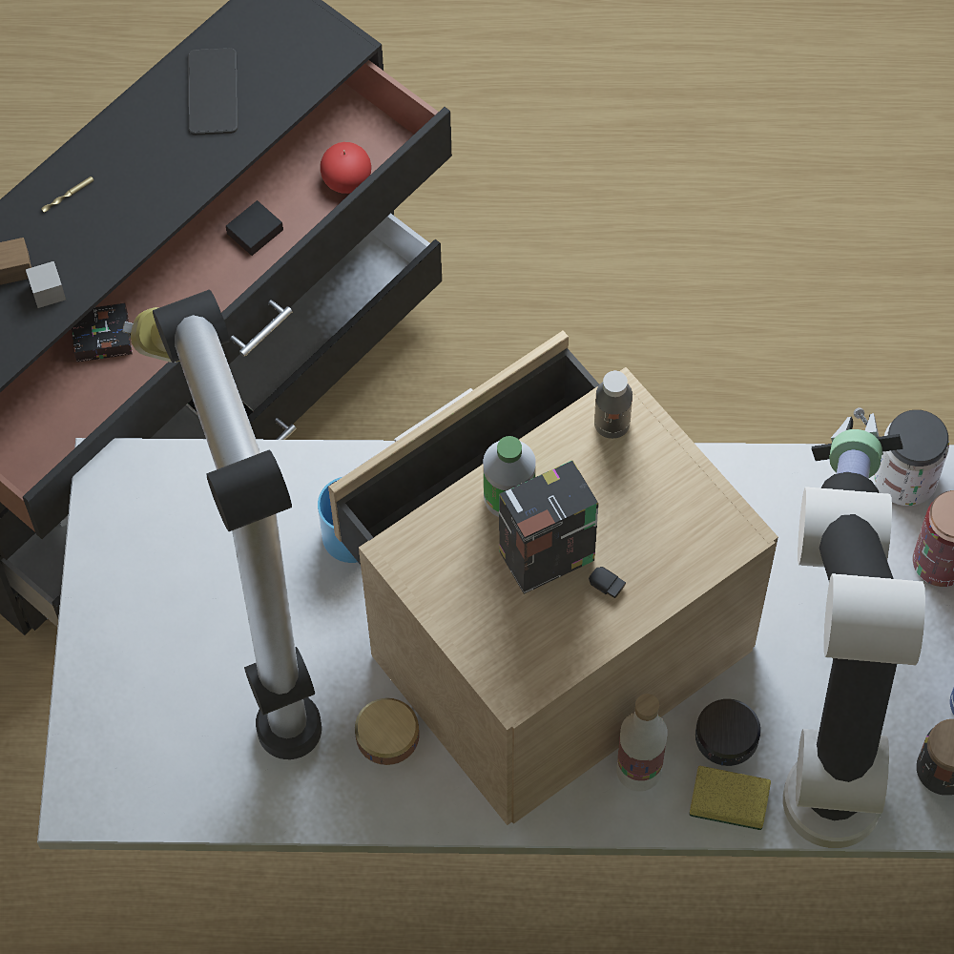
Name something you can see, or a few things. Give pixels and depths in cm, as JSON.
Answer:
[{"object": "bottle", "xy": [642, 745], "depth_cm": 331.0}, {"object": "jar", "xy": [916, 458], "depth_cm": 351.6}]

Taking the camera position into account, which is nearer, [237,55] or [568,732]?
[568,732]

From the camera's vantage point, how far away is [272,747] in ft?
11.297

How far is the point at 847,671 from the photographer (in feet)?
10.247

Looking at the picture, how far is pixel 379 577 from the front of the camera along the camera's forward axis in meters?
3.230

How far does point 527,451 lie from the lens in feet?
10.403

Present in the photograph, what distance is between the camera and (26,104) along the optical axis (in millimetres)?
4722

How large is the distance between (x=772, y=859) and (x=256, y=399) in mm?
1115

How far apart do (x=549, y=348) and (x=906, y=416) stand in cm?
52.6

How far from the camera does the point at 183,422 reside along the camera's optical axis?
13.959 feet

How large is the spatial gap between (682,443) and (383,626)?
0.453 metres

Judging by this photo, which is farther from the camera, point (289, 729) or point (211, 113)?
point (211, 113)

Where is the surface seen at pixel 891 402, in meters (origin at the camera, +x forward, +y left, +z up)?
(4.425, -0.704, 0.127)

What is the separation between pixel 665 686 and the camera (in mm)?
3395

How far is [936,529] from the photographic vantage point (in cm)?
344.9

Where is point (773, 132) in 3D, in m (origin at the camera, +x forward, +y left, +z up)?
(4.677, -0.531, 0.619)

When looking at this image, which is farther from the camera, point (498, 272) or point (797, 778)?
point (498, 272)

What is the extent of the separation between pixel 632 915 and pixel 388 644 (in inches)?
33.39
